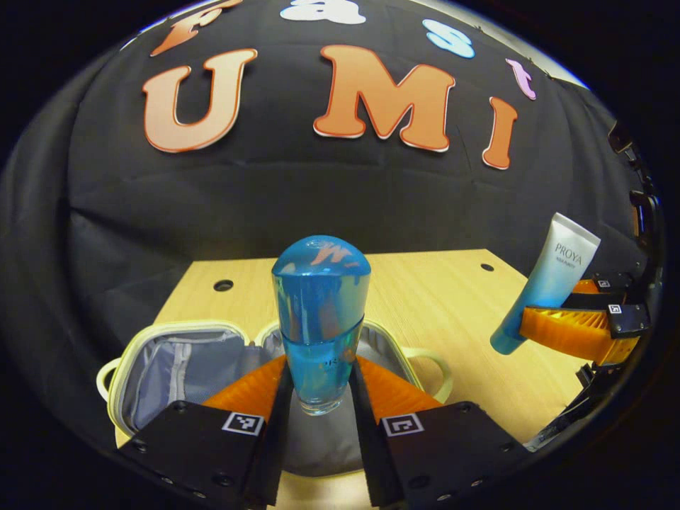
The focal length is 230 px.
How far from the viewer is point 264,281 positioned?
628 mm

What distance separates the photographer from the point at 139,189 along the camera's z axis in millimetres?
420

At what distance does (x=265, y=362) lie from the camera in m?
0.30

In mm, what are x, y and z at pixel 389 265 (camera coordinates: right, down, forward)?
(164, 38, 738)

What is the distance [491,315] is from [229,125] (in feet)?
2.78

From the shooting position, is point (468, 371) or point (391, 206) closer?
point (468, 371)

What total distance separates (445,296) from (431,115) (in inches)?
22.87

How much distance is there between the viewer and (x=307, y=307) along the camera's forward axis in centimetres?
8.1

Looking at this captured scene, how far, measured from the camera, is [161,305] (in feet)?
1.99

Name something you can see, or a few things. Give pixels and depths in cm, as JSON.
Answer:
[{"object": "blue bottle", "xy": [320, 319], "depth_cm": 8.3}, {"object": "open suitcase", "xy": [183, 362], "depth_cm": 28.6}, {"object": "wooden table", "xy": [437, 312], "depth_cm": 50.8}]

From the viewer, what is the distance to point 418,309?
52.1 cm

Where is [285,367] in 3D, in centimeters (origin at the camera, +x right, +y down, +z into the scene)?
(-3.2, 7.8, 12.0)

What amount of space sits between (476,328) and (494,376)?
0.16m

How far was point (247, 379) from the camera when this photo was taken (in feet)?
0.33

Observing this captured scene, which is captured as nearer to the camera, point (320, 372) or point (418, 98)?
point (320, 372)

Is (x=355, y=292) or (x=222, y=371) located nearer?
(x=355, y=292)

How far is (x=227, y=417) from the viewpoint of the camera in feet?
0.18

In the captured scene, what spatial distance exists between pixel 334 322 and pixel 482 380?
0.42m
